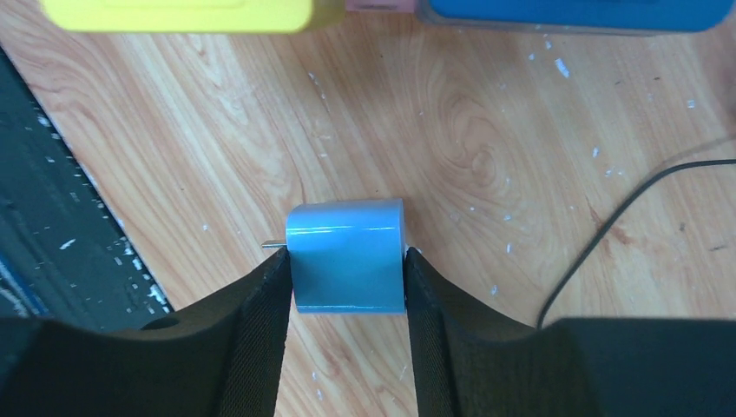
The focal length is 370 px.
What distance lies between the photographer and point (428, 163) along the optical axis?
16.5 cm

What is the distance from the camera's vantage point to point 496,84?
0.156 m

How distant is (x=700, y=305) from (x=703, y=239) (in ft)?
0.103

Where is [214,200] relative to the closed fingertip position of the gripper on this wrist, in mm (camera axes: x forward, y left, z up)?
(26, 65, 22)

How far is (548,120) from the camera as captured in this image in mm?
157

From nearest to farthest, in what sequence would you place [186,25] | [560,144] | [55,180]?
[186,25], [560,144], [55,180]

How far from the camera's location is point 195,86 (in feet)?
0.542

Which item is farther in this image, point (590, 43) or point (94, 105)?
point (94, 105)

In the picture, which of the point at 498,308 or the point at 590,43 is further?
the point at 498,308

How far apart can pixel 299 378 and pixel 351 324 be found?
0.136ft

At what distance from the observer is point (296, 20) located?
7.7 centimetres

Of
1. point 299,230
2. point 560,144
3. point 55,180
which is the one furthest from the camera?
point 55,180

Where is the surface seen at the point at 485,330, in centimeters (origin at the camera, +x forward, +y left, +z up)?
(6.9, -2.2, -2.3)

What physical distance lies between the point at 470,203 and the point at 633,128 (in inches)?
2.89

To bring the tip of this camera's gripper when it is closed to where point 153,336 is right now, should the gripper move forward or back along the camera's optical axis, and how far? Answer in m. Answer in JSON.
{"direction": "back", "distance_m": 0.089}

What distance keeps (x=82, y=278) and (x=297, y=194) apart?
12.2cm

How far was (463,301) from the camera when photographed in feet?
0.300

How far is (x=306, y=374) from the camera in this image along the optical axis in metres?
0.191

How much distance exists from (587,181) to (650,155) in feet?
0.090

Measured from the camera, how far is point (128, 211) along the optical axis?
0.180 metres

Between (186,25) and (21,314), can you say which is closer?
(186,25)

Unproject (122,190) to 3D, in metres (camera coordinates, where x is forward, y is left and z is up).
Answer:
(0.178, 0.116, 0.007)

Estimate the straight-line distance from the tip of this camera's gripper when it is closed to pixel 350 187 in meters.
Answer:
0.035

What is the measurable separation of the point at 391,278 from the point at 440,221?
47 mm

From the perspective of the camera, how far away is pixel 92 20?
0.258 ft

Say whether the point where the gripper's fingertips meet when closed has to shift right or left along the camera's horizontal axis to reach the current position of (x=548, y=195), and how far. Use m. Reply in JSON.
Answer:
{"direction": "right", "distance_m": 0.087}

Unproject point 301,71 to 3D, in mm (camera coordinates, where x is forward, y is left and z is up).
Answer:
(161, 27, 58)
